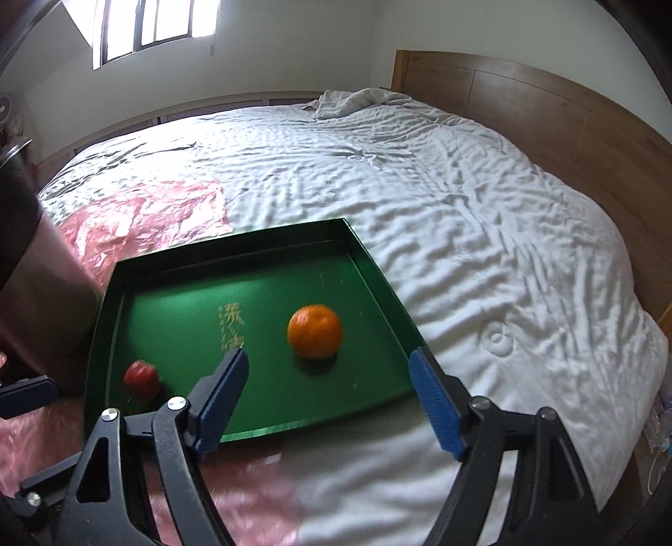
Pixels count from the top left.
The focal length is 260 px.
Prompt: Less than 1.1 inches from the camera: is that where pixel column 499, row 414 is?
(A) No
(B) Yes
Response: (A)

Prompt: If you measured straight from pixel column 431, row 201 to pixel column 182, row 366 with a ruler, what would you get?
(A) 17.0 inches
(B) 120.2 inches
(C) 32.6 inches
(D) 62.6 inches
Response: (A)

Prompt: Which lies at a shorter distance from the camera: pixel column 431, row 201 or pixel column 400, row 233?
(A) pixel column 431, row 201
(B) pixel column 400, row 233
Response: (B)

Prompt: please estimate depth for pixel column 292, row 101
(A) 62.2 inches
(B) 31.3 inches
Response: (A)

